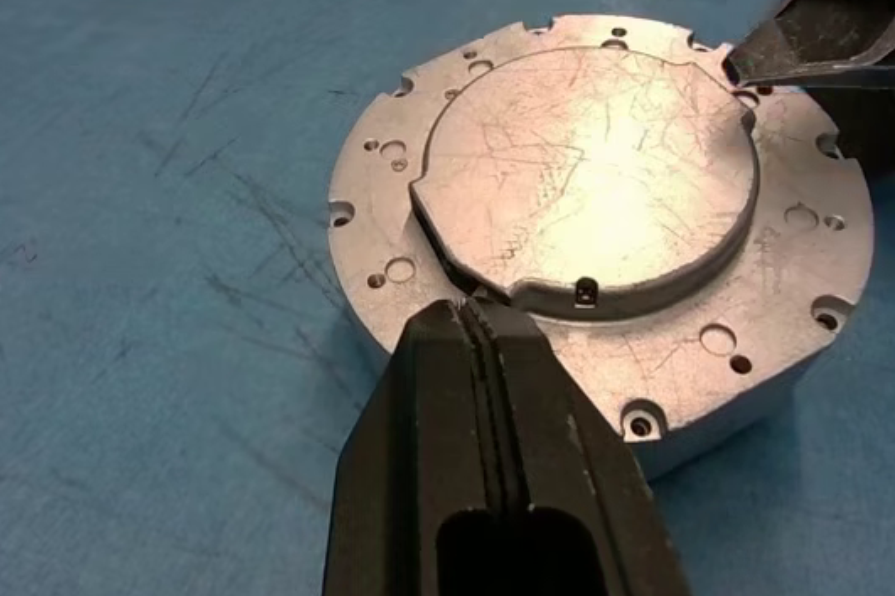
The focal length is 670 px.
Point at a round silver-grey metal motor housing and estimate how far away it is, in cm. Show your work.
Pixel: (577, 170)
Edges: (366, 109), (837, 330)
Size in pixels = √((837 - 366)² + (330 - 109)²) = 520 px
Actual size ≈ 9.4 cm
Distance from the camera = focal length × actual size / size in pixels = 670 × 9.4 / 520 = 12.1 cm
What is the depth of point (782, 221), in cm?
11.2
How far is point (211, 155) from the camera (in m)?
0.199
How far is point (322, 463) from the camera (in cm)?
12.6
